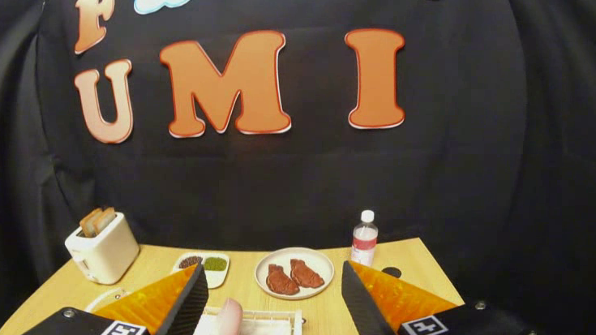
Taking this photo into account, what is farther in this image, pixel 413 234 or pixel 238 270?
pixel 413 234

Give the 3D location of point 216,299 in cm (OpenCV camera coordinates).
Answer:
(-17.5, 34.8, 51.5)

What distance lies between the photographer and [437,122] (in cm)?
63.3

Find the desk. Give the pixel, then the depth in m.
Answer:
[317, 322], 0.444 m

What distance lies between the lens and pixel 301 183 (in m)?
0.710

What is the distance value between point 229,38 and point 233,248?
711 mm

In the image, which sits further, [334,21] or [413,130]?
[413,130]

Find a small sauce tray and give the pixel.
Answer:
(204,264)

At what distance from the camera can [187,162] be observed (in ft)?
2.323

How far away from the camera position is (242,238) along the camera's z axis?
30.76 inches

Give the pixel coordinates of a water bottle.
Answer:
(364, 237)

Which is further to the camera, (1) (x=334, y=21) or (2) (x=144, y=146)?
(2) (x=144, y=146)

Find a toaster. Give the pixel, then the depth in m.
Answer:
(102, 247), 0.490 m

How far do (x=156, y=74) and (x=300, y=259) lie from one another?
2.294 ft

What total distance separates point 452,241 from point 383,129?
504 millimetres

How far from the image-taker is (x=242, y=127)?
0.666 meters

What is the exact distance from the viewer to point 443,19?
1.749 feet

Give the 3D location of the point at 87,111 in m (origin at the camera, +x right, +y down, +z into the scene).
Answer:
(-0.702, -0.212, 0.666)

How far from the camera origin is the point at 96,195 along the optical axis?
79.2 cm

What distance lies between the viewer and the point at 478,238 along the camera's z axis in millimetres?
738

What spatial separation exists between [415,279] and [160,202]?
30.36 inches
